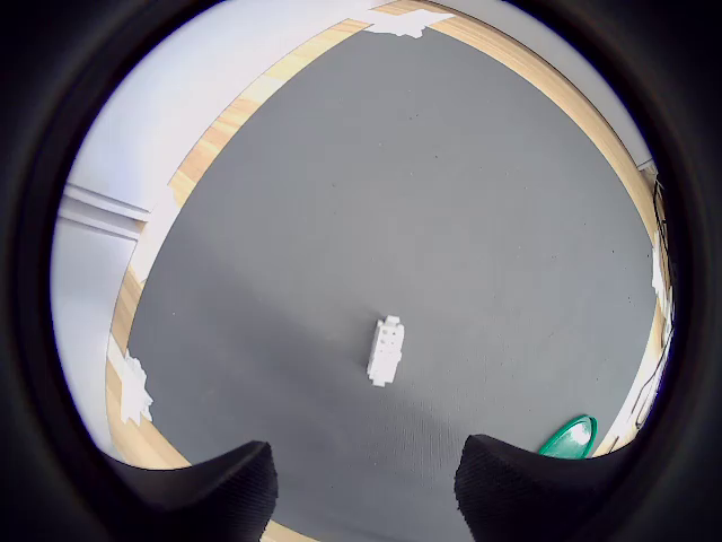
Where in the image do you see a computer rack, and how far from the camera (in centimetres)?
computer rack not found

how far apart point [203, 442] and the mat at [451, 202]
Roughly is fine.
~21 centimeters

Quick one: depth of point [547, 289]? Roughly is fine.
~15 centimeters

